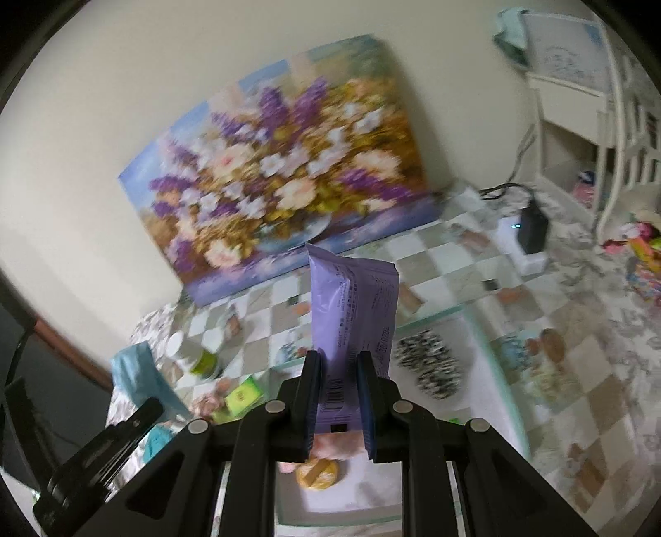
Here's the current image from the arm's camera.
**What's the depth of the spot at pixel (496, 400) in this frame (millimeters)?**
239 mm

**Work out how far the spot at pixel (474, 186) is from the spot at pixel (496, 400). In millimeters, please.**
491 mm

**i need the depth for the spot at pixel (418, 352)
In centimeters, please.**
27.9 cm

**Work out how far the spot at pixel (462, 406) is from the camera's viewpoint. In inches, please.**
10.0 in

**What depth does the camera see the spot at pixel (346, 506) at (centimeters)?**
22.1 cm

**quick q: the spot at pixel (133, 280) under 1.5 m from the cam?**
yep

